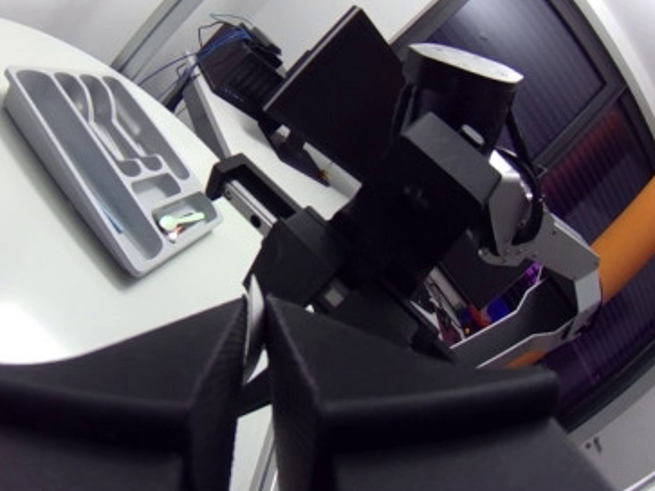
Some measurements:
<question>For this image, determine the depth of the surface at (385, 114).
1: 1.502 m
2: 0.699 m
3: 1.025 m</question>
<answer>1: 1.502 m</answer>
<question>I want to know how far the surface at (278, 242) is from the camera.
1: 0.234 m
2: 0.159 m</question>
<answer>2: 0.159 m</answer>
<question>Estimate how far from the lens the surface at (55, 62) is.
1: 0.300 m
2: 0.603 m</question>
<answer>2: 0.603 m</answer>
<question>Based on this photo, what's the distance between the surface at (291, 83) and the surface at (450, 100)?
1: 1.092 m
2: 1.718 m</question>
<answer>1: 1.092 m</answer>
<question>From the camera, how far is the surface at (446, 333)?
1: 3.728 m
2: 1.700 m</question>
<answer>2: 1.700 m</answer>
